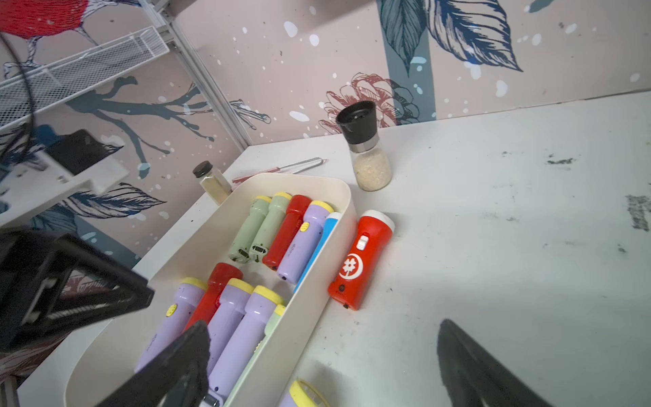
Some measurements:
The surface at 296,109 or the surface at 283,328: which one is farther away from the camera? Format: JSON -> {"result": "surface at 296,109"}
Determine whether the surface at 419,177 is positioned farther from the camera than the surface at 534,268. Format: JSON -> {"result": true}
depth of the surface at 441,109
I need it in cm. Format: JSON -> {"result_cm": 49.4}
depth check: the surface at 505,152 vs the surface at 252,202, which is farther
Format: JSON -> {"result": "surface at 252,202"}
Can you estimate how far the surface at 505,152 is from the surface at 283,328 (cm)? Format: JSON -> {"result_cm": 38.8}
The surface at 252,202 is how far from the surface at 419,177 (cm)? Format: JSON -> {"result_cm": 31.5}
